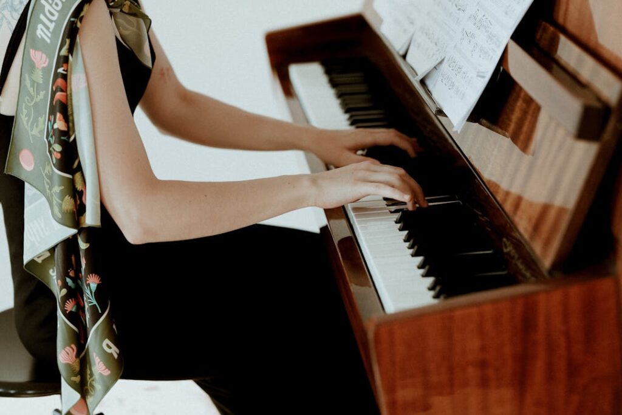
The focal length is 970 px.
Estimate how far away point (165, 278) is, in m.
1.640
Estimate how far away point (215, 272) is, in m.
1.669
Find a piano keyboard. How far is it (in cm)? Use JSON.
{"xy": [386, 223], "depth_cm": 150.7}
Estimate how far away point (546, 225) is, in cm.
125.4
